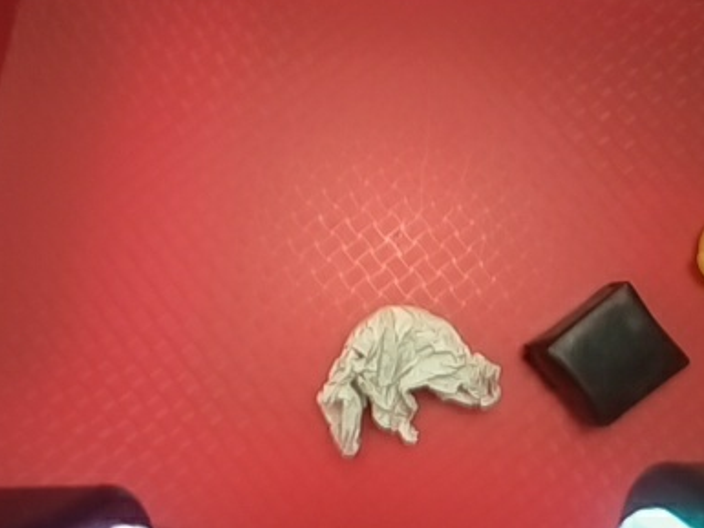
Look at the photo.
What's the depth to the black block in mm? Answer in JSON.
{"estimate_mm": 258}
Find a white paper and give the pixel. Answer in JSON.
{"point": [403, 375]}
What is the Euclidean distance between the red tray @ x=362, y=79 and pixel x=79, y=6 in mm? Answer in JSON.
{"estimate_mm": 157}
